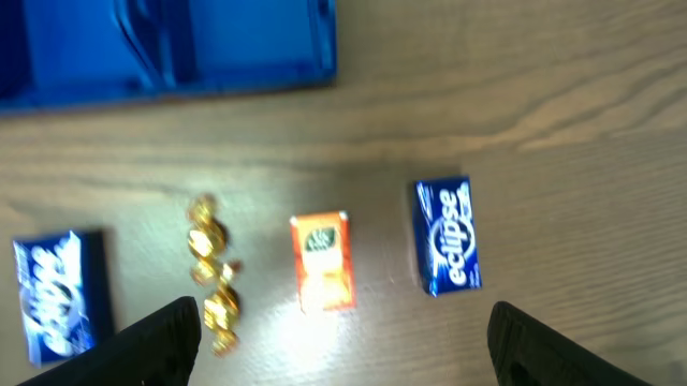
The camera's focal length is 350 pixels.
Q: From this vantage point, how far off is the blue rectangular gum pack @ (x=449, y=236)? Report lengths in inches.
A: Estimated at 9.2 inches.
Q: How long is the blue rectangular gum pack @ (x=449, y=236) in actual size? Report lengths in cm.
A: It comes to about 7.6 centimeters.
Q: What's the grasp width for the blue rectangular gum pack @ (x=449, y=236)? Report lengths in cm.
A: Just about 4.2 centimeters.
